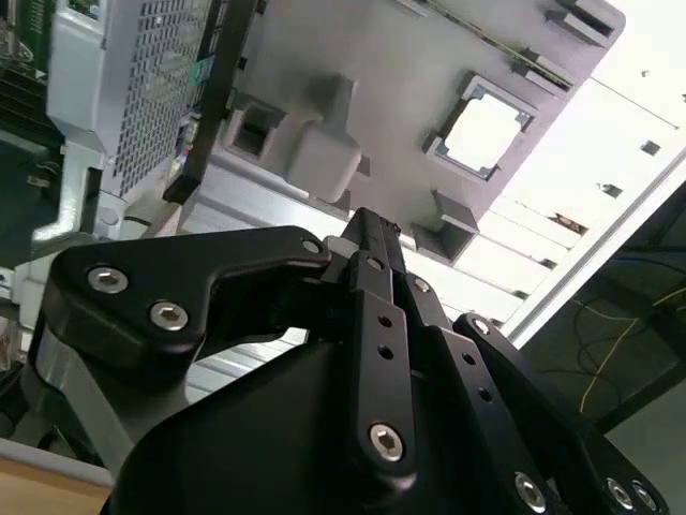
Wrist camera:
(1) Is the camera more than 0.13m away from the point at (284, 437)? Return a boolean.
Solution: false
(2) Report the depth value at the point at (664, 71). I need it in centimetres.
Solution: 29.6cm
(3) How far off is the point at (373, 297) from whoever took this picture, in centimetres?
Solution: 10.3cm
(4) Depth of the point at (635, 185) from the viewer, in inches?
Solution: 13.3in
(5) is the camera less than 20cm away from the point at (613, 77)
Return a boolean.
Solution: false
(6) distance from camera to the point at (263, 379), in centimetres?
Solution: 7.5cm
